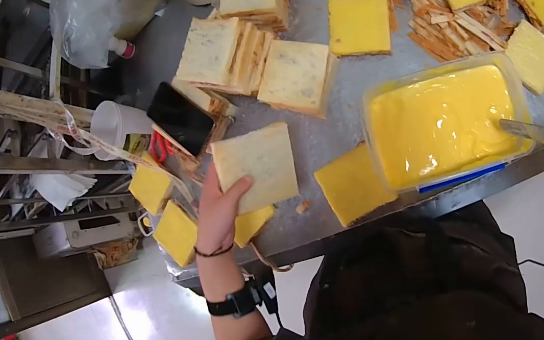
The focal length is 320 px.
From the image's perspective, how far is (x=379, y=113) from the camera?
478 mm

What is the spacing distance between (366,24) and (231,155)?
0.31 m

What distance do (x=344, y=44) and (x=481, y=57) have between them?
23.5 cm

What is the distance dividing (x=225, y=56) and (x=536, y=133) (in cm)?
47.3

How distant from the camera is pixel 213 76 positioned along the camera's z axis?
1.575ft

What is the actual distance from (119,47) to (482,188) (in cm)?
85.1

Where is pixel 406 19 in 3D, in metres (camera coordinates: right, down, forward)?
(0.229, -0.275, 0.481)

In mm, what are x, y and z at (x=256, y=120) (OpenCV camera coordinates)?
(-32, -92, 601)

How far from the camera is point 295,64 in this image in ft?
1.62

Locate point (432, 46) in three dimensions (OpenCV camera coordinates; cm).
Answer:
(27.0, -21.8, 46.3)

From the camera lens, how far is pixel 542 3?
0.35m

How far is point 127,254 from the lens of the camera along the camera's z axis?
1.59 m

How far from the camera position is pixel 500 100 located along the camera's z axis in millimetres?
390

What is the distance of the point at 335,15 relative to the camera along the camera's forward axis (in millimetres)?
506

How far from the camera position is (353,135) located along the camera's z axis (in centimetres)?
54.0

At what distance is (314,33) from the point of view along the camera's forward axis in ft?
1.81

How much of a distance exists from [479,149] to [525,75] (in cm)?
16.4

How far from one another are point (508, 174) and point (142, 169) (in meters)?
0.72
